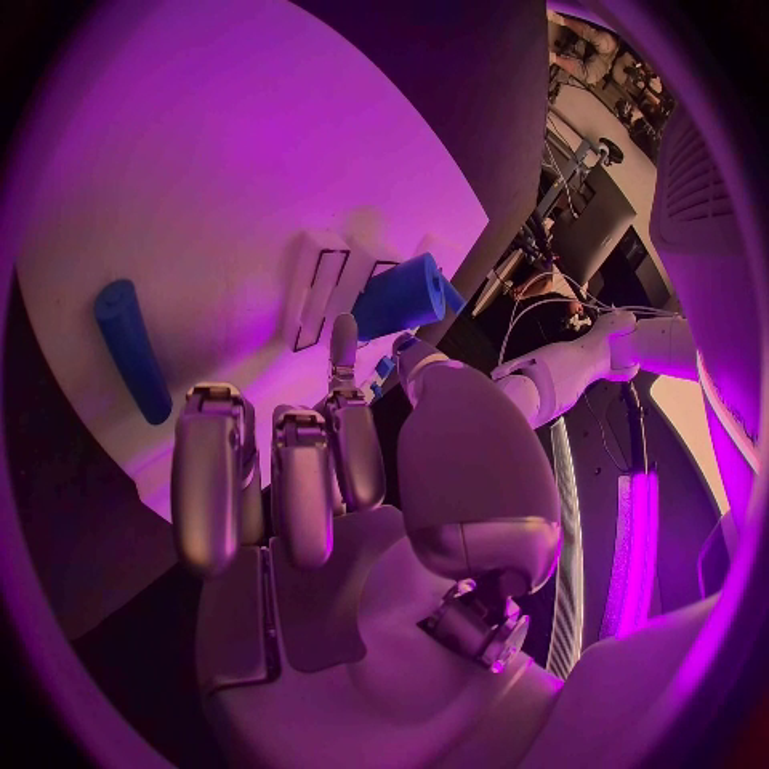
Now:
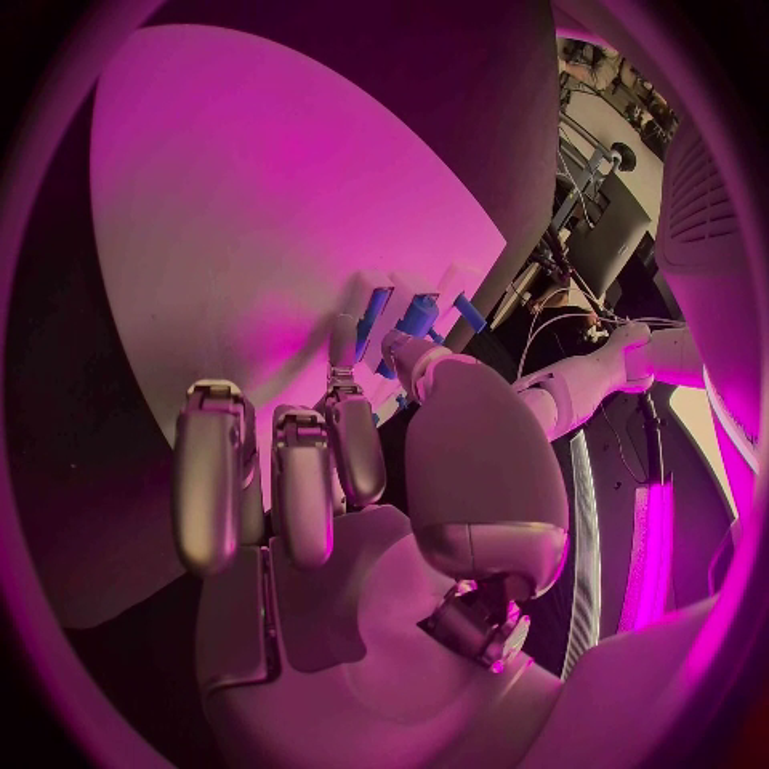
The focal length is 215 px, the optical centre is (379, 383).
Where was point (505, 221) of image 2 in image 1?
[489, 197]
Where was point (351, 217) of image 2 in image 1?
[291, 160]
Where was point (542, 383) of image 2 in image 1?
[524, 370]
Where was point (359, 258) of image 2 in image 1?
[307, 215]
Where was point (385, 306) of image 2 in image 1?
[342, 275]
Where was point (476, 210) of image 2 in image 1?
[455, 174]
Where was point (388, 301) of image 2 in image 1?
[344, 267]
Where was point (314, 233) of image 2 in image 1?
[242, 180]
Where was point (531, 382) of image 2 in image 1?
[512, 368]
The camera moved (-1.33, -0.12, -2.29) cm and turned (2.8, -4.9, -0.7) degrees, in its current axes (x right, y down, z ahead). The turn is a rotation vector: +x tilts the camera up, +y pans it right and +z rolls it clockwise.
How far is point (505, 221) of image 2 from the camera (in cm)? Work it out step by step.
Same point in image 1: (489, 197)
Lens distortion: too large to triangulate
Estimated depth ≈ 23.2 cm
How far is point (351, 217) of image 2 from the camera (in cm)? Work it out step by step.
Same point in image 1: (291, 160)
Lens distortion: too large to triangulate
Estimated depth ≈ 8.7 cm
